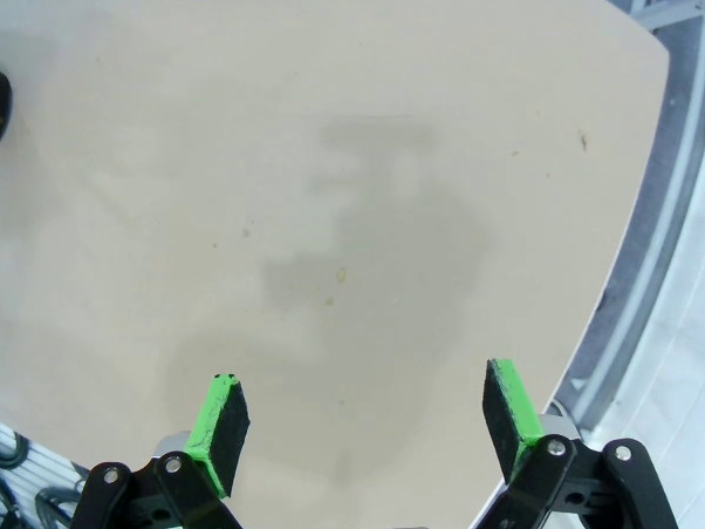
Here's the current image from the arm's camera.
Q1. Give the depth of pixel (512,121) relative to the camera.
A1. about 31.0 cm

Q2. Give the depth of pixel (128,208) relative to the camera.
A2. about 30.2 cm

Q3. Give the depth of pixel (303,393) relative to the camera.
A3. about 34.6 cm

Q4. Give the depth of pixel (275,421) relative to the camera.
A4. about 35.0 cm

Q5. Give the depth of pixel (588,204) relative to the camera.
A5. about 32.9 cm

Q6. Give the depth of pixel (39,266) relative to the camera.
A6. about 30.5 cm

